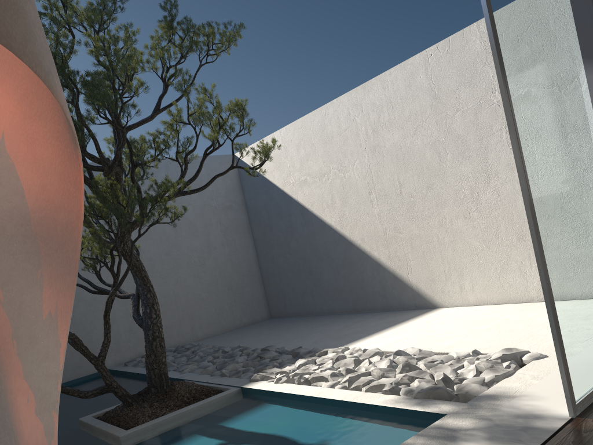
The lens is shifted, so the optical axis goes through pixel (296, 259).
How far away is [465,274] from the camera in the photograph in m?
5.49

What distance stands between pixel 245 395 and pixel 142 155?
265 centimetres

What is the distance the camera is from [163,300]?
24.1ft

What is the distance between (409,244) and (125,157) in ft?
10.7

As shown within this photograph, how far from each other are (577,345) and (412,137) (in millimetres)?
3774

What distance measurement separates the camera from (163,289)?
735 centimetres

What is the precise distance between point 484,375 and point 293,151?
16.1 ft

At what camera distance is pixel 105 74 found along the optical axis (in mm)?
2923

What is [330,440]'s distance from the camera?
2.73 metres

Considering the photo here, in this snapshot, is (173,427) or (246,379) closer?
(173,427)

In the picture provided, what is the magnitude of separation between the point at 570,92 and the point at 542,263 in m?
1.05

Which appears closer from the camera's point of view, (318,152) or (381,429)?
(381,429)

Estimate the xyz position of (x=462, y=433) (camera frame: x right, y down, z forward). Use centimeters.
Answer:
(76, 79, 233)

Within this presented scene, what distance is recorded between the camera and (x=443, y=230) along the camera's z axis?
5.60 metres

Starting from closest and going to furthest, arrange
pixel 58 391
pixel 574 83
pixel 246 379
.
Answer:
pixel 58 391 < pixel 574 83 < pixel 246 379

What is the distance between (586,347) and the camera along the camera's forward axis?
2.41m

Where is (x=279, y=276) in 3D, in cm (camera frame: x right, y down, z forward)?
(-26, 27, 803)

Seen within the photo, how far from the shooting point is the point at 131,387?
17.6 feet

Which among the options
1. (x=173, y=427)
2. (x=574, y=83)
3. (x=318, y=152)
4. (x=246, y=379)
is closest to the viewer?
(x=574, y=83)

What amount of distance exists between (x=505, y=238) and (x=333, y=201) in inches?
95.5

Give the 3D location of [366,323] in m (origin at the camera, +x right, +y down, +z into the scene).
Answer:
(0.80, 0.73, 5.85)

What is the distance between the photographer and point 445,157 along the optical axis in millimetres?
5422
